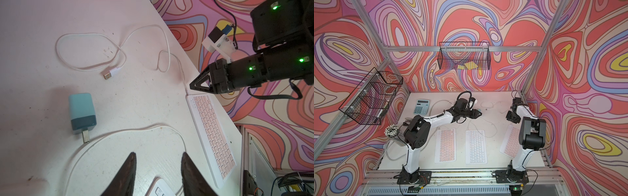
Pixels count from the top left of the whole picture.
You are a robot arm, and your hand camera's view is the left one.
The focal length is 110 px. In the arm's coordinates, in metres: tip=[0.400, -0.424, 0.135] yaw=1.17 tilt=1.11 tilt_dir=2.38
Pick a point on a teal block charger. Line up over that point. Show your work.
Teal block charger: at (82, 112)
Spot straight below the gripper: (116, 161)
Error right in the picture ≈ -0.065 m
Error up in the picture ≈ 0.048 m
Picture right, in the arm's axes = (cos(yaw), sin(yaw)) = (cos(1.17), sin(1.17)) = (0.390, 0.921)
Picture up, in the arm's axes = (-sin(yaw), cos(yaw)) = (-0.921, 0.390)
Move = error right * picture right + error up * picture up = -0.065 * (0.390, 0.921) + 0.048 * (-0.921, 0.390) = (-0.070, -0.041) m
Goal = tip + move = (0.400, -0.424) + (-0.070, -0.041) = (0.330, -0.465) m
Length of the move = sqrt((-0.070)^2 + (-0.041)^2) = 0.081 m
Already lined up (within 0.02 m)? 0.081 >= 0.02, so no
